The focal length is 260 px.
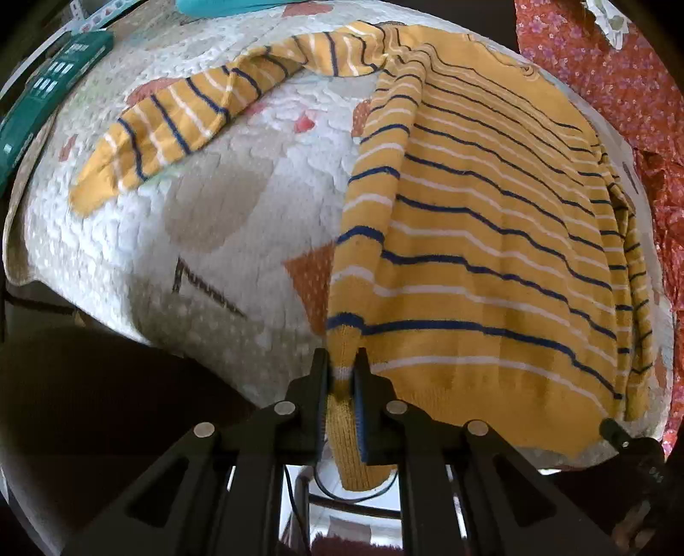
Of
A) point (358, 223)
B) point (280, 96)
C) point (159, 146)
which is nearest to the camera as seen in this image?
point (358, 223)

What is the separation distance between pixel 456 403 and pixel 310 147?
0.198 m

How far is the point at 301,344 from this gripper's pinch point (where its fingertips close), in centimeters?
4.2

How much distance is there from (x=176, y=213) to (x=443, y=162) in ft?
0.663

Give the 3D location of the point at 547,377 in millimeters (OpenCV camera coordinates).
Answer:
(141, 61, 130)

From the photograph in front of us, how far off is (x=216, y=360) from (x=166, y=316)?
0.051 meters

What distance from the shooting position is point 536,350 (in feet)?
0.440

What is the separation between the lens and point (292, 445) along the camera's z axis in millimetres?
65

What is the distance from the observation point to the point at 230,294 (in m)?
0.161

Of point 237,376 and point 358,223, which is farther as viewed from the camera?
point 237,376

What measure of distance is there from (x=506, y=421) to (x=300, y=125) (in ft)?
0.859

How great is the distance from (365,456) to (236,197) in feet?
0.557

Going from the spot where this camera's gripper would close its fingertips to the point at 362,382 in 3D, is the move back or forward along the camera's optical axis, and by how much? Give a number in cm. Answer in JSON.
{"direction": "back", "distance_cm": 3.8}

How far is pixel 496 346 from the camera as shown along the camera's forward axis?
0.449 feet

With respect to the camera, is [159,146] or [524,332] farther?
[159,146]

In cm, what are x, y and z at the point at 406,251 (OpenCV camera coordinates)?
(3.8, -2.1, 14.8)

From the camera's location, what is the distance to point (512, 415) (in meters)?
0.126

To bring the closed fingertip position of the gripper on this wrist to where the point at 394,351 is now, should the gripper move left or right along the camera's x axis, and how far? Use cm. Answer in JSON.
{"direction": "right", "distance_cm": 2.8}

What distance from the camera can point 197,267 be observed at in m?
0.159

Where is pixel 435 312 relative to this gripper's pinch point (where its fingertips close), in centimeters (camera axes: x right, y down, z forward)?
(5.3, -2.2, 0.7)

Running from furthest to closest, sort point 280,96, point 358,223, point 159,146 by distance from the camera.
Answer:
point 280,96 > point 159,146 > point 358,223

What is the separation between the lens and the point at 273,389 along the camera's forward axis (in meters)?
0.179

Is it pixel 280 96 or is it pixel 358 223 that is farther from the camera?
pixel 280 96

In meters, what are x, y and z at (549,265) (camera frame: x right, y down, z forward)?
(0.159, -0.017, 0.152)

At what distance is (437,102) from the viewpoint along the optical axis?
7.52 inches

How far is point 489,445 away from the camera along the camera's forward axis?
5.7cm

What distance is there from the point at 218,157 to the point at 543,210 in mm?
271
